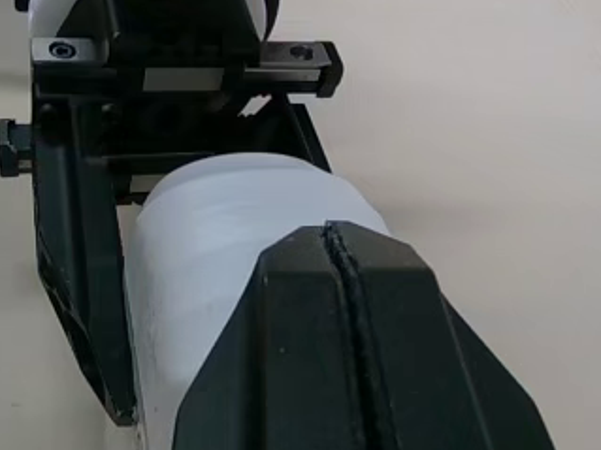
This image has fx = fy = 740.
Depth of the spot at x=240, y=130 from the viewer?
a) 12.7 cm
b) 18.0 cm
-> b
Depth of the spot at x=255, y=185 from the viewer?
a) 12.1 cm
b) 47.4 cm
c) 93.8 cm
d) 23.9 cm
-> a
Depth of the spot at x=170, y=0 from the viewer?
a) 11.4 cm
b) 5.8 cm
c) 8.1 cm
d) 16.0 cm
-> d
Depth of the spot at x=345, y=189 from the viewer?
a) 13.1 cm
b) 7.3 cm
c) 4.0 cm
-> a
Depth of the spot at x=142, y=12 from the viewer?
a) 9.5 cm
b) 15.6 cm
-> b
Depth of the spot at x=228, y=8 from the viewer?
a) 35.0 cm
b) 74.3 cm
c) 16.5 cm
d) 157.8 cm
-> c
